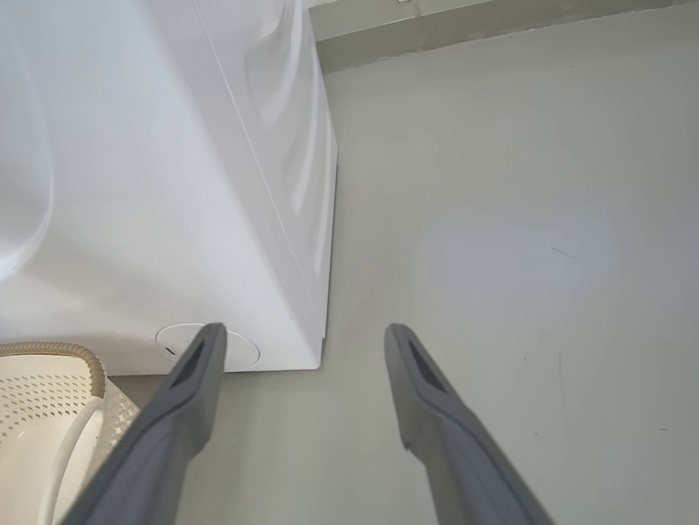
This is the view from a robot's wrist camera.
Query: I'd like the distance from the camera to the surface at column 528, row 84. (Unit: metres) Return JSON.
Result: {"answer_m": 0.724}
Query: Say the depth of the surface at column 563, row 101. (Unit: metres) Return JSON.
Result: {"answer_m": 0.676}
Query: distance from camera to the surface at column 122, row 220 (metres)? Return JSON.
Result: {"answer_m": 0.252}
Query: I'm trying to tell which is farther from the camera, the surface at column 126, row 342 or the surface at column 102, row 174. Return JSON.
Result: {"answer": "surface at column 126, row 342"}
